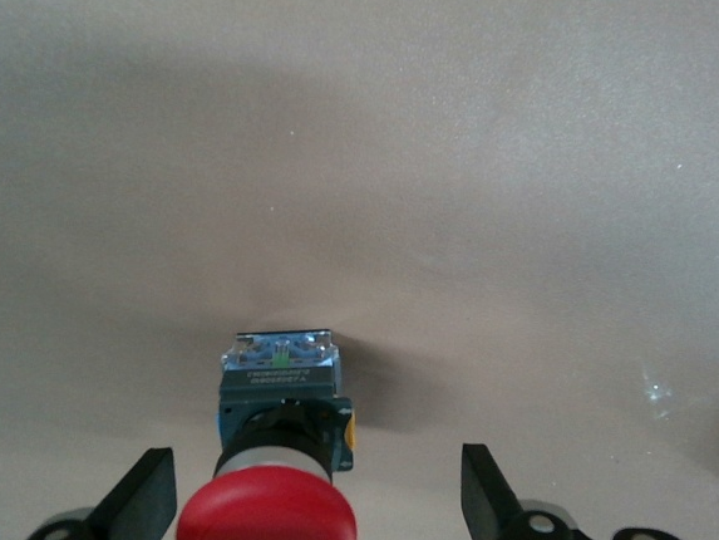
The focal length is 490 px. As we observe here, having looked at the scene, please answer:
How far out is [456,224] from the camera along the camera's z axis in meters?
0.160

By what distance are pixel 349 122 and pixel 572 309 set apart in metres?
0.103

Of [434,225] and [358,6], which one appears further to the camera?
[434,225]

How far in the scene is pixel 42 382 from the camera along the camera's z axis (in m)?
0.166

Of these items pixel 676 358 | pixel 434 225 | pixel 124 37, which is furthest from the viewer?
pixel 676 358

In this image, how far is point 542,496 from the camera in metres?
0.204

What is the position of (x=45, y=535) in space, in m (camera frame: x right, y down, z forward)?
(-0.067, 0.057, 0.101)

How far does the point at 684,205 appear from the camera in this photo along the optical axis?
165 mm

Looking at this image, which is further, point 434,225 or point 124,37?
point 434,225

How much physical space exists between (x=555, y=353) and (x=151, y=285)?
145 mm

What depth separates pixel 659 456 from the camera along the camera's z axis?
0.202 metres

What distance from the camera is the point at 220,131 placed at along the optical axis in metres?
0.144

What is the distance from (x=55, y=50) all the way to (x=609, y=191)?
0.172 m

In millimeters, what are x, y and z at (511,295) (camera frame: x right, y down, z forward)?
(53, 9, 171)

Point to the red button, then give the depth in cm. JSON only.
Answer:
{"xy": [265, 525], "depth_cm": 9.9}

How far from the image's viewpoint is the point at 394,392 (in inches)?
7.07

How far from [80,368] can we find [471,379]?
5.47 inches

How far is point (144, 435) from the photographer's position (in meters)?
0.176
